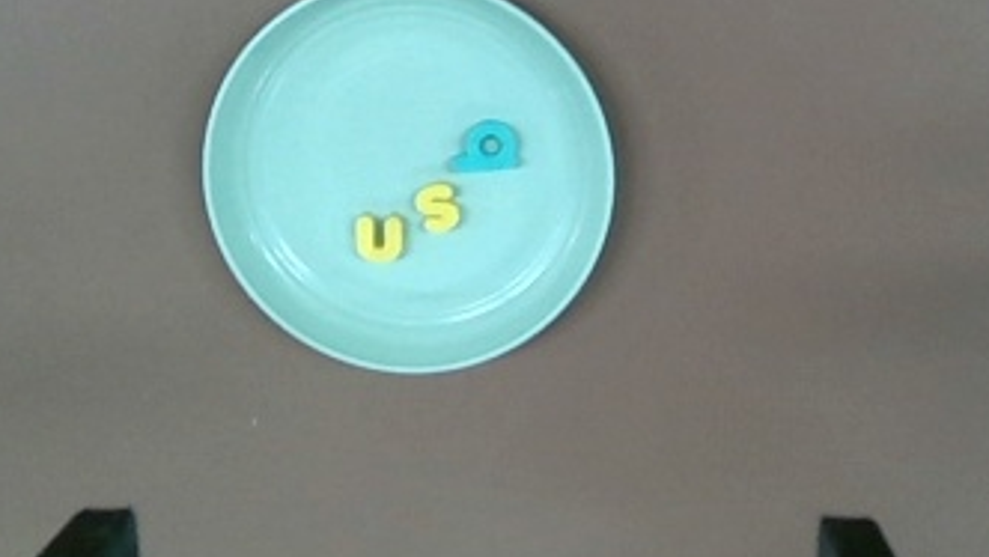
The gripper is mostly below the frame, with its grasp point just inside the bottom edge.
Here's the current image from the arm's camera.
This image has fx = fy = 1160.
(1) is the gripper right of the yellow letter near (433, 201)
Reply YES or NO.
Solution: YES
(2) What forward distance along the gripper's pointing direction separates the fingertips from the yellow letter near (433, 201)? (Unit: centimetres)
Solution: 41.0 centimetres
